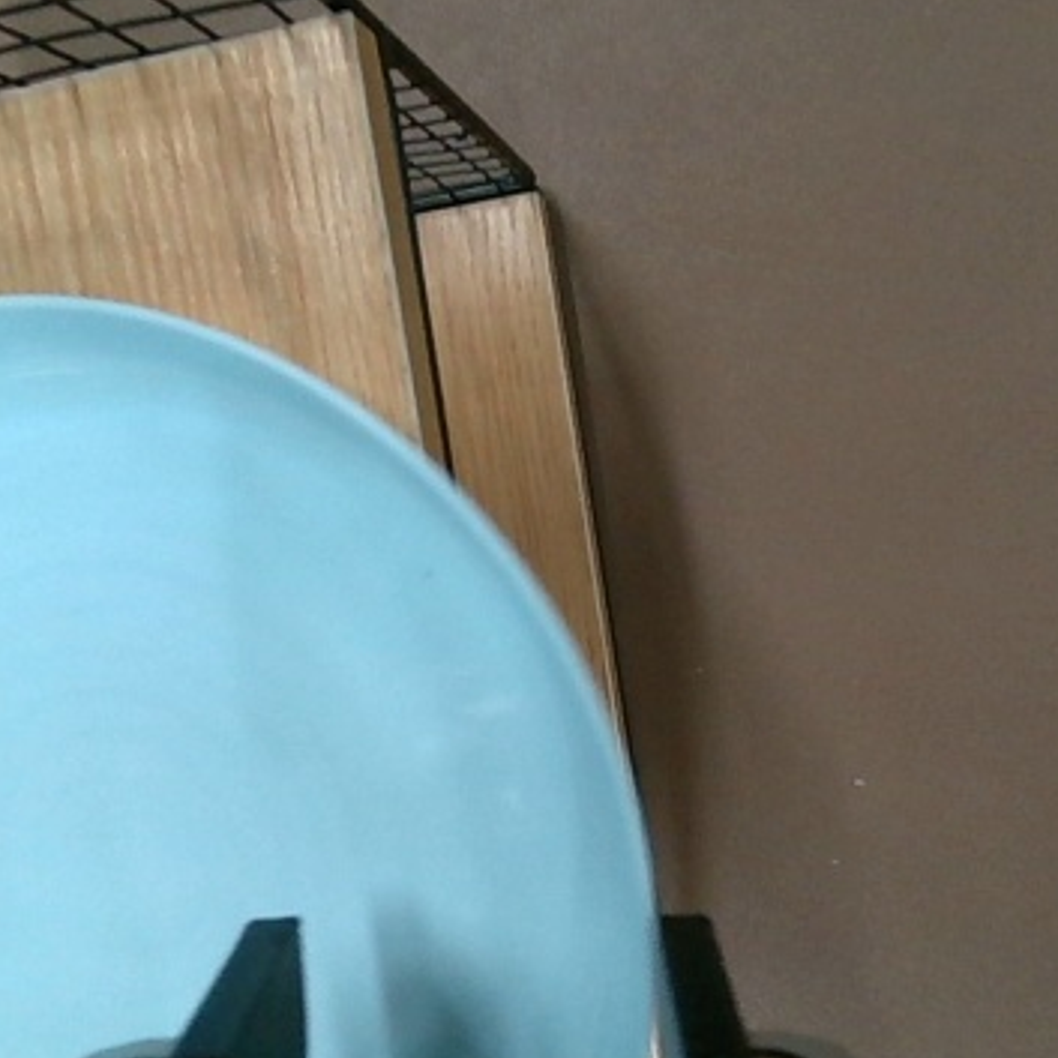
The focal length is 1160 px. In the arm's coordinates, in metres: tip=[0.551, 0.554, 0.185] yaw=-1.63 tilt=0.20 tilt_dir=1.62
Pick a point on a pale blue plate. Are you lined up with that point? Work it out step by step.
Pale blue plate: pixel (43, 648)
Going straight down, the gripper lands at: (496, 935)
Offset right in the image ≈ -0.077 m
Offset up in the image ≈ 0.041 m
Image right, in the arm's axes = (cos(yaw), sin(yaw)) = (cos(-1.63), sin(-1.63)) = (-0.059, -0.998)
Image up, in the arm's axes = (-sin(yaw), cos(yaw)) = (0.998, -0.059)
Move = offset right × image right + offset up × image up = -0.077 × (-0.059, -0.998) + 0.041 × (0.998, -0.059) = (0.045, 0.074) m
Target = tip + move = (0.551, 0.554) + (0.045, 0.074) = (0.596, 0.628) m
Distance to move = √(0.045² + 0.074²) = 0.087 m
Lined up (within 0.02 m)? 0.087 ≥ 0.02, so no
